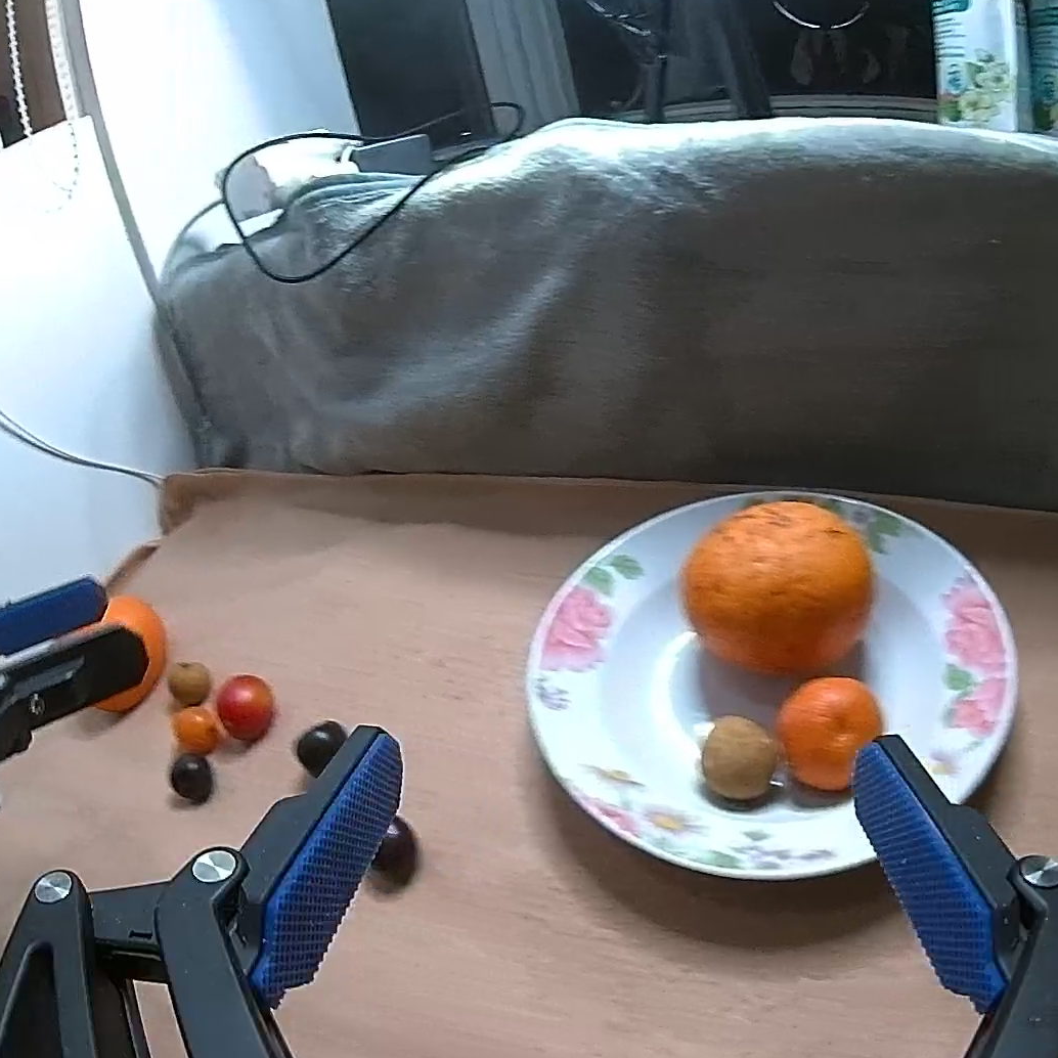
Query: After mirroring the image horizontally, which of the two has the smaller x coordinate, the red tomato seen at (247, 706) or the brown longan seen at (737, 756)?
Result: the brown longan
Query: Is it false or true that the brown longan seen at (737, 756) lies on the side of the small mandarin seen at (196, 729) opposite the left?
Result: true
